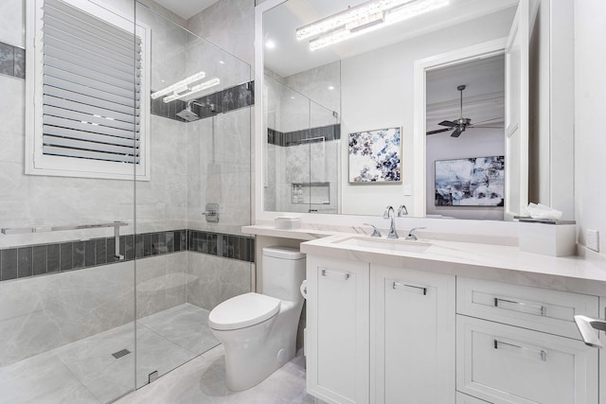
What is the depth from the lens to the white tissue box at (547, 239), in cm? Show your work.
Edge pixels: (518, 238), (576, 240)
Physical size across the view ≈ 24.3 cm
Apparent size = √((576 − 518)² + (240 − 238)²) = 58 px
Focal length ≈ 260 px
Depth = focal length × physical size / apparent size = 260 × 24.3 / 58 = 108.9 cm
